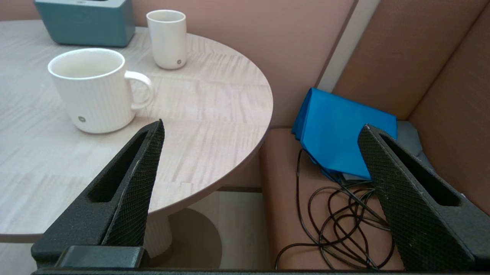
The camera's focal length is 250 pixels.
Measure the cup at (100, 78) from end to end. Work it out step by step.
Physical size: about 12.1 cm
Endpoints: (86, 48), (123, 127)
Size in the image = sqrt((123 - 86)^2 + (127 - 48)^2) = 87 px
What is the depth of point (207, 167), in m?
0.333
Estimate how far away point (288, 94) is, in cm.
85.6
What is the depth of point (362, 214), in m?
0.623
